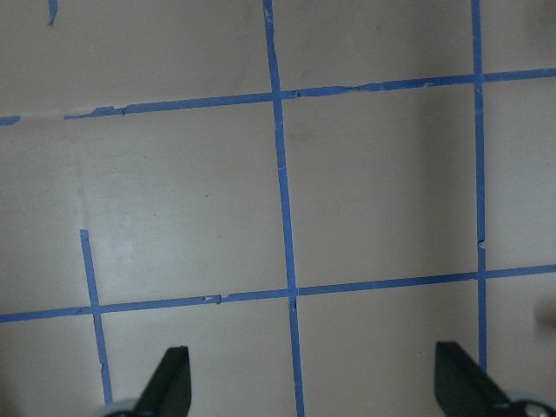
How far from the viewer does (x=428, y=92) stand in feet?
1.569

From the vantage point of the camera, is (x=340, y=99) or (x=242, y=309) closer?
(x=340, y=99)

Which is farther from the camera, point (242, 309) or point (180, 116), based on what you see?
point (242, 309)

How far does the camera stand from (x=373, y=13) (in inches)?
18.33

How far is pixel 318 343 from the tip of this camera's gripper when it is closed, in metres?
0.379

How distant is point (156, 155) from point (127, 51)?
0.124 meters

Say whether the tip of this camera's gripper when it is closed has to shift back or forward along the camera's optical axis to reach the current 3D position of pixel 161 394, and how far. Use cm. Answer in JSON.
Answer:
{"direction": "back", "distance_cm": 4.6}

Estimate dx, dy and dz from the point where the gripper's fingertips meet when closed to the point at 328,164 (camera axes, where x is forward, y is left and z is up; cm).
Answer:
(32.8, -4.7, 11.1)

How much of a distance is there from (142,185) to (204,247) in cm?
10.6

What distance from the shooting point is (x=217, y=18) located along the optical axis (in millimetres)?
464

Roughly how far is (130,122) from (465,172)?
1.333 ft

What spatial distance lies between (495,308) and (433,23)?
360 mm

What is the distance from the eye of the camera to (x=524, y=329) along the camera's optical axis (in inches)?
20.48

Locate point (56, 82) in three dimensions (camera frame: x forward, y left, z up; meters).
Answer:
(0.471, 0.261, 0.148)

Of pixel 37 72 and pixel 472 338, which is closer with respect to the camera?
pixel 37 72

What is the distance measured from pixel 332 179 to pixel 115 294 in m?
0.304

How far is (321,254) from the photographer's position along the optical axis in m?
0.503

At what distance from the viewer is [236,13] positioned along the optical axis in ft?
1.520

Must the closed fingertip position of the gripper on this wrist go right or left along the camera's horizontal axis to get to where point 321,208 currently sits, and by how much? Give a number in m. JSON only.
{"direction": "right", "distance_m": 0.039}

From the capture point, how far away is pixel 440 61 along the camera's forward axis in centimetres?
47.4

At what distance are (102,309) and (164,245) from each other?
0.115m

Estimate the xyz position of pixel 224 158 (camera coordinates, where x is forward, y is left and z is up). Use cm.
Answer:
(48.5, 6.6, 6.0)

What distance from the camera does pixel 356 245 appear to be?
1.647 feet

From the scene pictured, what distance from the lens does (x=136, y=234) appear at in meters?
0.496

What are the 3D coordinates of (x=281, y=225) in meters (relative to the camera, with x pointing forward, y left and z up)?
(0.497, -0.003, -0.021)
